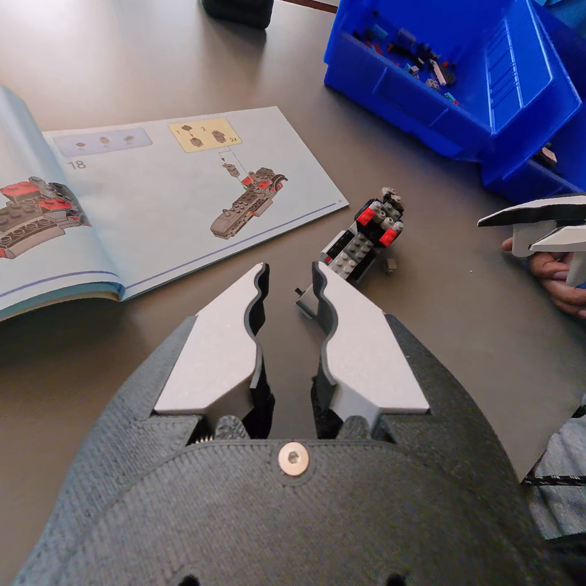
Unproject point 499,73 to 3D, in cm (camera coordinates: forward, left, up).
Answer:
(30.4, -25.6, 27.1)

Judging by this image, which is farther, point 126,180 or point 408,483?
point 126,180

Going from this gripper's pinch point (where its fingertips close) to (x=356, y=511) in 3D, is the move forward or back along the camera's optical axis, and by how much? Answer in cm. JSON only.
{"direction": "back", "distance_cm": 10.9}

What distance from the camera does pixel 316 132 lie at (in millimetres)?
254

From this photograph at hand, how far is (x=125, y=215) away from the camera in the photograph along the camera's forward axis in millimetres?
159

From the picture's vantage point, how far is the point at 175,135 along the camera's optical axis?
0.194 metres

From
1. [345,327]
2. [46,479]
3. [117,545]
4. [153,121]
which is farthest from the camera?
[153,121]

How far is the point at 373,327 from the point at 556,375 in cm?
28.8

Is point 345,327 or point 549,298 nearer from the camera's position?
point 345,327

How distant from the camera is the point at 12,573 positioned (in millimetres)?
97

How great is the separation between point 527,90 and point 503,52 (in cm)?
12.5

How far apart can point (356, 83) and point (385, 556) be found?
35.9 centimetres

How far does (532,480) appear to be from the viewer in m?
0.188

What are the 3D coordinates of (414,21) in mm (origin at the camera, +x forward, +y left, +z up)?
(397, -197, 439)

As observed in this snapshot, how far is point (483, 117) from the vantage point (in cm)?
29.1

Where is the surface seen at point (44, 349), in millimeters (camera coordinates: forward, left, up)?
(124, 126, -29)

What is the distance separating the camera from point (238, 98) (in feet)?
0.767

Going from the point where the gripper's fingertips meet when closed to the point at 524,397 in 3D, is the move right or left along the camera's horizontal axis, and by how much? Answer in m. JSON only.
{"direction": "right", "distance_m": 0.207}

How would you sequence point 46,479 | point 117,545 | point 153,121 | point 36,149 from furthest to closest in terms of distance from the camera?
point 153,121 → point 36,149 → point 46,479 → point 117,545

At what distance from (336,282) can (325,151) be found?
7.61 inches

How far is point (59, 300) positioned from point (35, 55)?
0.681 ft

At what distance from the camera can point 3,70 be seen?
16.8 cm

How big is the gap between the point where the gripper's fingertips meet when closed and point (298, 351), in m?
0.058

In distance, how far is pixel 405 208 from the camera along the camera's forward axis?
258 mm

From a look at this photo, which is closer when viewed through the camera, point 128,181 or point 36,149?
point 36,149

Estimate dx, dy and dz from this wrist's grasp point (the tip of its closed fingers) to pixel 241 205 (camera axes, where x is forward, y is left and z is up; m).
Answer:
(0.039, 0.041, 0.052)

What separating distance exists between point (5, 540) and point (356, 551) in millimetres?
152
